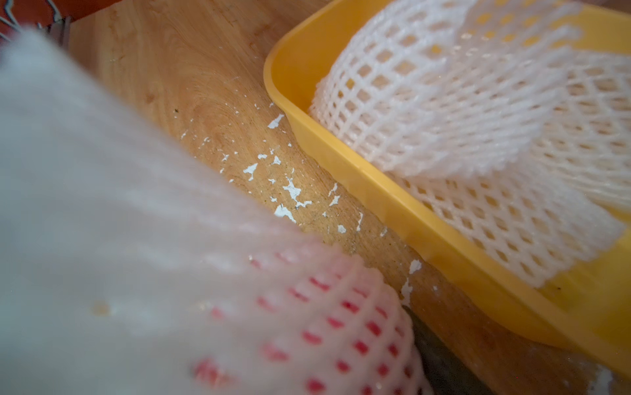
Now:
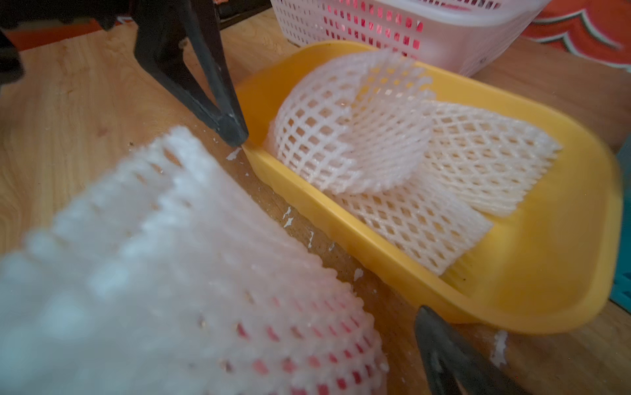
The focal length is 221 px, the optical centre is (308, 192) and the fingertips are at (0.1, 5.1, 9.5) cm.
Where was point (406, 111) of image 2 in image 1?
[517, 64]
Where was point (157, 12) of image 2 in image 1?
out of view
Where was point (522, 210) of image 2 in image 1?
out of view
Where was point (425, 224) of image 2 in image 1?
[520, 220]
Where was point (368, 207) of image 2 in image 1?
[438, 192]
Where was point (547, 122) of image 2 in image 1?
out of view
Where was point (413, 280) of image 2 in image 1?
[494, 286]
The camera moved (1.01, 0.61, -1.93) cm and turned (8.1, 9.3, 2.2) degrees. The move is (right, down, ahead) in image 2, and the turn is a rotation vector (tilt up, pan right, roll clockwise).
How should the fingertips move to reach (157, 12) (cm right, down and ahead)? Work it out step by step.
Same point in image 1: out of view, so can't triangulate
Depth by eye: about 12.7 cm
Right of the camera: about -8.7 cm
Down from the camera: about -9.7 cm
From the fingertips = (right, down, depth) - fingertips = (-8.7, -9.7, 12.7) - (0.1, 5.1, 9.5) = (-8.8, -14.8, 3.2) cm
Would closing now pinch that exact spot? no
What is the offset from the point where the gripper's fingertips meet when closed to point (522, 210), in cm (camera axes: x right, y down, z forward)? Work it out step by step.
Same point in image 1: out of view, so can't triangulate
Depth by eye: about 16.4 cm
Right of the camera = (x - centre x) * depth / focal length = (522 - 308) * 16.4 / 221 = 15.9 cm
Down from the camera = (y - centre y) * depth / focal length = (210 - 192) * 16.4 / 221 = 1.3 cm
From the fingertips = (right, down, depth) - fingertips = (15.9, 1.3, 16.4) - (0.1, 5.1, 9.5) = (15.8, -3.8, 6.9) cm
Would closing now pinch that exact spot? no
